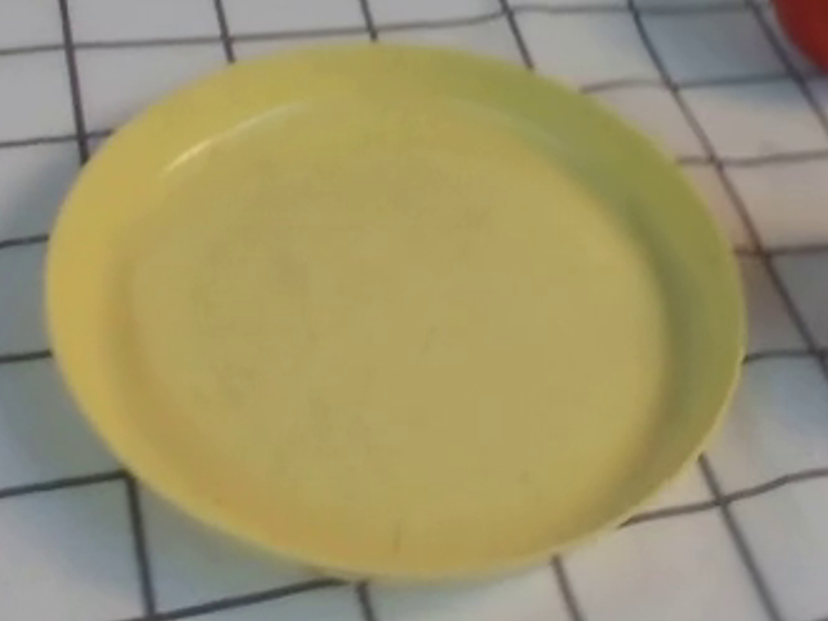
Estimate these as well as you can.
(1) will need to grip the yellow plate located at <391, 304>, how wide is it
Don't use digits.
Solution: Eighteen centimetres.
